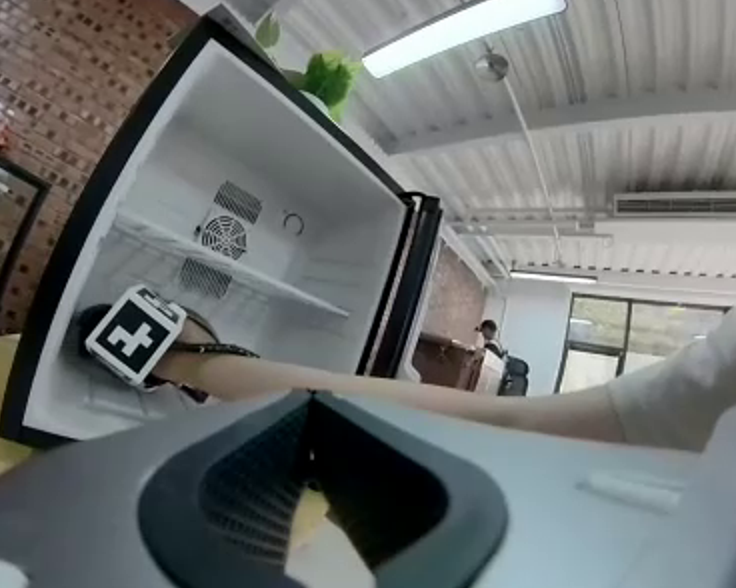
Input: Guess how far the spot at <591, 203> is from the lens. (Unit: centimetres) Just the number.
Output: 293.7
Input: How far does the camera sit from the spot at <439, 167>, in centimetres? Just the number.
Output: 314.8
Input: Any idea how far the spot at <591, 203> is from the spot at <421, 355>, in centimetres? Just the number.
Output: 283.6
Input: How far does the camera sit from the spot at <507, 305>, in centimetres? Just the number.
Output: 478.5
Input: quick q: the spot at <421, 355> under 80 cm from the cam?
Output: No
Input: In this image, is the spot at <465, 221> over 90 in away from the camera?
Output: Yes
